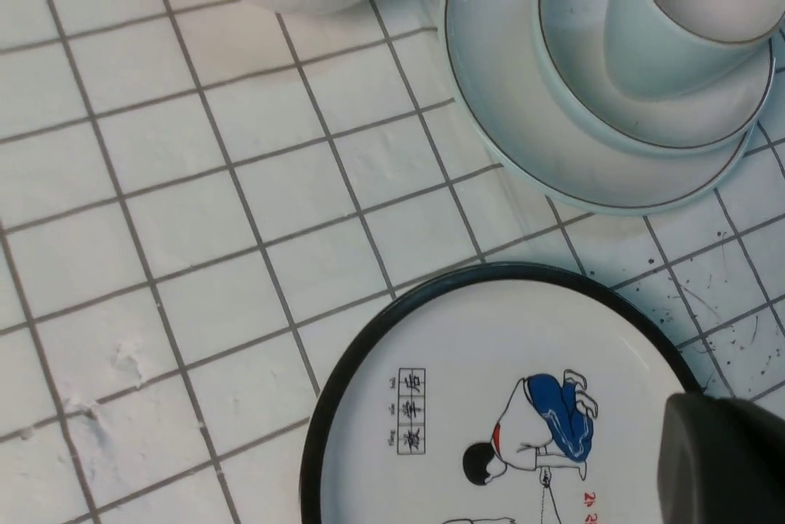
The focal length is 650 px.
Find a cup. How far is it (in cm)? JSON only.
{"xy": [677, 41], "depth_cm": 28.3}
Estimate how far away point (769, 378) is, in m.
0.347
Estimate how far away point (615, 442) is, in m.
0.310
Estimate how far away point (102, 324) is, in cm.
27.4
